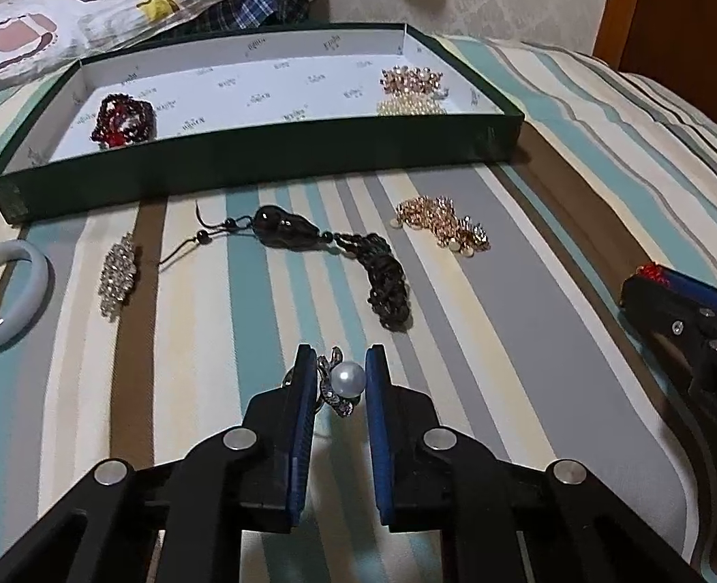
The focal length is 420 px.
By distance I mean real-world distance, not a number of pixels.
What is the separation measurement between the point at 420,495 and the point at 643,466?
0.12 meters

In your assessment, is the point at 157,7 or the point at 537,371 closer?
the point at 537,371

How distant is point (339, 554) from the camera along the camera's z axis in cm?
11.0

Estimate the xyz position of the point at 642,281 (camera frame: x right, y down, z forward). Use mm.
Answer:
(122, -1, 151)

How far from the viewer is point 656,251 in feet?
0.69

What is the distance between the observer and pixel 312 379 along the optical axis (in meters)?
0.11

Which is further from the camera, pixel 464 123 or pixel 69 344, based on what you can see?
pixel 464 123

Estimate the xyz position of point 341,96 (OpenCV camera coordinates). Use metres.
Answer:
(-0.013, -0.151, 0.301)

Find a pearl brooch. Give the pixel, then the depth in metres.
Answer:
(342,380), 0.125 metres

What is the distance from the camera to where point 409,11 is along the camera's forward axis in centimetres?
83.3

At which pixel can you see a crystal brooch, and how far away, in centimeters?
(120,274), 16.6 centimeters

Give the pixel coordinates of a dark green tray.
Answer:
[231,168]

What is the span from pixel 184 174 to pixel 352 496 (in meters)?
0.17

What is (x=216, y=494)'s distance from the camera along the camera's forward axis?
6.2cm

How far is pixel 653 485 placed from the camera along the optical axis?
4.79 inches

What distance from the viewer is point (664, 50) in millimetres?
600

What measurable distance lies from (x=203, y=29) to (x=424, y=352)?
0.86m

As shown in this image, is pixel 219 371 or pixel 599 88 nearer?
pixel 219 371

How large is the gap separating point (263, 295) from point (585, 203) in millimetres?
199

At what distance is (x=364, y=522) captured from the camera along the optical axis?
118mm
